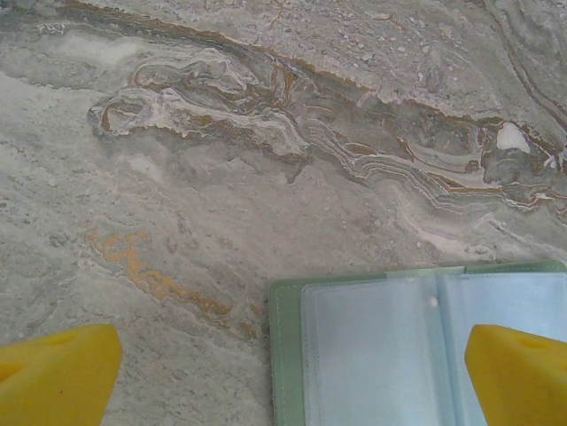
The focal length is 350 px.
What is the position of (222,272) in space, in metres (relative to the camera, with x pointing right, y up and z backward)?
(-0.030, -0.027, -0.158)

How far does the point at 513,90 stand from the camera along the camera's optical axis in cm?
20.8

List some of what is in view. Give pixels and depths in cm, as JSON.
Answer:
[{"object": "marble table", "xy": [221, 177], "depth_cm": 16.7}, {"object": "card holder", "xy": [381, 346], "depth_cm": 16.3}]

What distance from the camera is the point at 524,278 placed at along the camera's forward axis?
0.556ft

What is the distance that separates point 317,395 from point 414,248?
0.277 feet

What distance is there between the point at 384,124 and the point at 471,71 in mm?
70

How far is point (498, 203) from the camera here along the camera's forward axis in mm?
190

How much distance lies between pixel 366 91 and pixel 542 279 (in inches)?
5.10

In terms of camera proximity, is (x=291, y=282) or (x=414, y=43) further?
(x=414, y=43)

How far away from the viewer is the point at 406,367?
163 mm

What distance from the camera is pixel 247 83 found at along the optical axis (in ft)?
0.586

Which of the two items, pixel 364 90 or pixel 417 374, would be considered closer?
pixel 417 374

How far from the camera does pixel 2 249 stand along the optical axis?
14.5 centimetres

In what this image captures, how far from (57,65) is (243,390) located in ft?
0.569

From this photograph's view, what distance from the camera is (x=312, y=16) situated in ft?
0.634

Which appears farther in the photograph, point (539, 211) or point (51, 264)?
point (539, 211)

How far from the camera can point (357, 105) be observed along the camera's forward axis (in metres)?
0.187

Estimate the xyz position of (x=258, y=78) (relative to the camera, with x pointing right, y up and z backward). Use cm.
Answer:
(-1.5, 7.0, -18.0)
